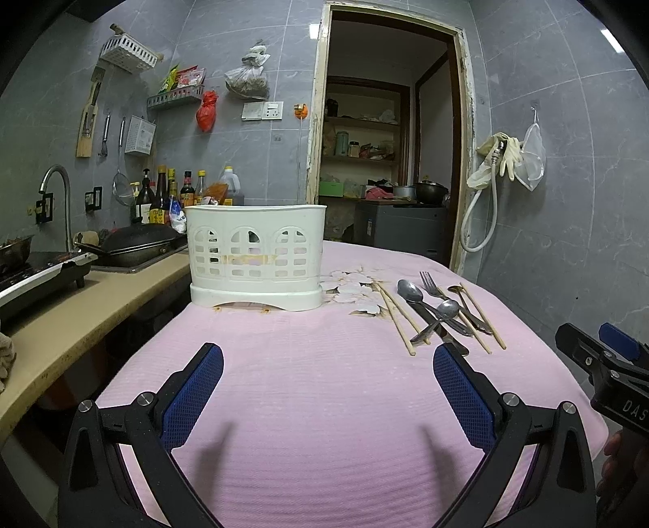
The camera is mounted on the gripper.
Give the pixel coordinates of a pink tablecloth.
[325, 390]

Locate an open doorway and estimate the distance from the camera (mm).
[390, 163], 2140 millimetres

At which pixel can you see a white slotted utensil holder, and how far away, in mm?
[256, 256], 290 millimetres

